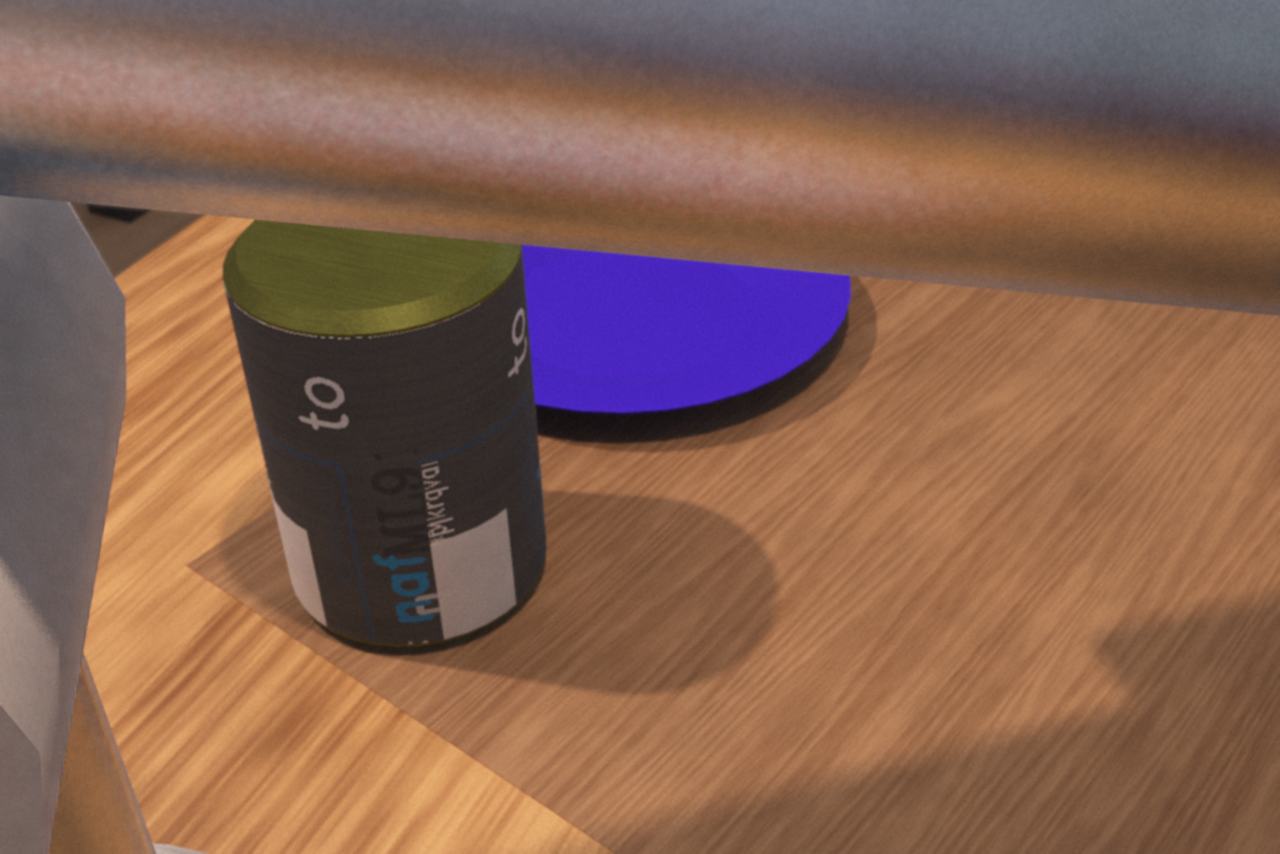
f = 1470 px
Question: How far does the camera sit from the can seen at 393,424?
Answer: 0.355 metres

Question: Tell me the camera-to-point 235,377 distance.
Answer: 0.511 metres

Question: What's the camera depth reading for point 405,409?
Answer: 0.353 metres

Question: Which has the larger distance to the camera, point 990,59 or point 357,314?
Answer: Point 357,314

